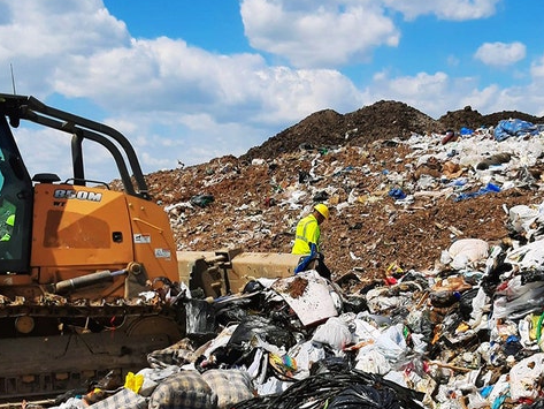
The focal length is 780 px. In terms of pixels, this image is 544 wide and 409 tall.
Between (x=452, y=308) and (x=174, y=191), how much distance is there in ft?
45.9

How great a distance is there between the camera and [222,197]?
1926 centimetres

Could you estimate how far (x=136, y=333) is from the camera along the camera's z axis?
6834 mm

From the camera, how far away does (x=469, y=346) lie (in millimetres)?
6886

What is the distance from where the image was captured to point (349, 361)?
6.33m

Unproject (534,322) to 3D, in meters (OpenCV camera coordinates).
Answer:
(2.19, 0.98, 6.52)

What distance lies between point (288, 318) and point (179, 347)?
1084mm

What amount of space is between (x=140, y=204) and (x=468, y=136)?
1369 cm

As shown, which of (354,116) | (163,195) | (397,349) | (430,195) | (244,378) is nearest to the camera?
(244,378)

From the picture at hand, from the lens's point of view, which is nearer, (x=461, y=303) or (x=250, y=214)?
(x=461, y=303)

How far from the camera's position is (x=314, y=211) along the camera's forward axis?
390 inches

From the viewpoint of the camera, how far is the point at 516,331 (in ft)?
21.6

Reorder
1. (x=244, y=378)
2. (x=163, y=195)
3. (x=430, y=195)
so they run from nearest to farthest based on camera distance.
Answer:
(x=244, y=378) < (x=430, y=195) < (x=163, y=195)

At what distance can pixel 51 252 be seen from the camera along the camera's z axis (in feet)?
21.8

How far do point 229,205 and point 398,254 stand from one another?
6973mm

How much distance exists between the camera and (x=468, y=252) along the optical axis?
30.5 ft

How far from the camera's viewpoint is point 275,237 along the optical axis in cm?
1489

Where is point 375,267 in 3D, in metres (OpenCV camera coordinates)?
(1.60, 0.98, 12.03)

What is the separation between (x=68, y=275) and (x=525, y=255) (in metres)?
4.26

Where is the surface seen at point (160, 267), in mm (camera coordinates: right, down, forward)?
(-1035, 587, 7185)

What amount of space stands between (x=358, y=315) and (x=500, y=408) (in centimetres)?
226

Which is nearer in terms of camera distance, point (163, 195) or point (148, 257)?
point (148, 257)
